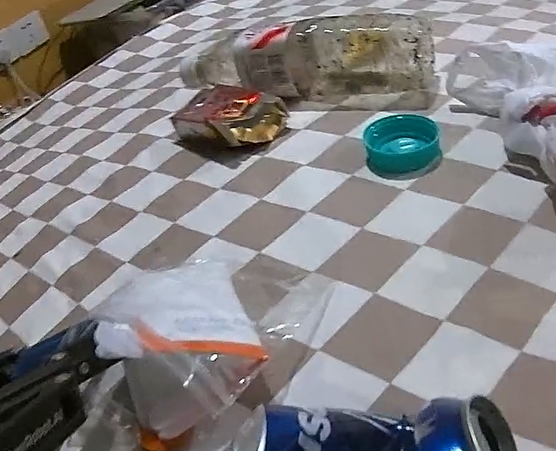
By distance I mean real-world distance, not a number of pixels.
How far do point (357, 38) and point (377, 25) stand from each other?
0.062ft

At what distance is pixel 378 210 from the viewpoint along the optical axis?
0.999ft

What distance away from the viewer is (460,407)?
0.376 ft

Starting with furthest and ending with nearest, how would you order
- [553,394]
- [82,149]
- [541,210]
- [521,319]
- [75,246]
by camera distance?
1. [82,149]
2. [75,246]
3. [541,210]
4. [521,319]
5. [553,394]

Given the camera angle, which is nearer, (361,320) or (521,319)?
(521,319)

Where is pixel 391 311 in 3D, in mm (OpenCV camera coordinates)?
(54, 40, 244)

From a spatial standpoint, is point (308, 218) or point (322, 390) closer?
point (322, 390)

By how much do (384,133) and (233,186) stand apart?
10.9cm

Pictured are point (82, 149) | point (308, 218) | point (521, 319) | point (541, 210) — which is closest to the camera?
point (521, 319)

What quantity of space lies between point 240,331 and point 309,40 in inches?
10.58

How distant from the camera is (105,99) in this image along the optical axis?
0.594 m

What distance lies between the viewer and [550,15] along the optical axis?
0.495 meters

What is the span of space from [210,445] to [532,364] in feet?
0.468

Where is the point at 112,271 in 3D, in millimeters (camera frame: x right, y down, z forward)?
(-106, 26, 330)

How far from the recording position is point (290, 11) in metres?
0.662

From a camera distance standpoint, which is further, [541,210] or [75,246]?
[75,246]

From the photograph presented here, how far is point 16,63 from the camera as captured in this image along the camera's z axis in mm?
1123

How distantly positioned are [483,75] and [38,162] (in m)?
0.423

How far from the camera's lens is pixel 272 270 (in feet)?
0.947

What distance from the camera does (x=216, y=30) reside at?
678mm

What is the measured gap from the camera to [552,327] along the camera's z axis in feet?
0.690

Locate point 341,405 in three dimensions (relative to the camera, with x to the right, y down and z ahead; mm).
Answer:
(26, 75, 212)

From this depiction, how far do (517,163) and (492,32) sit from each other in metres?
0.240
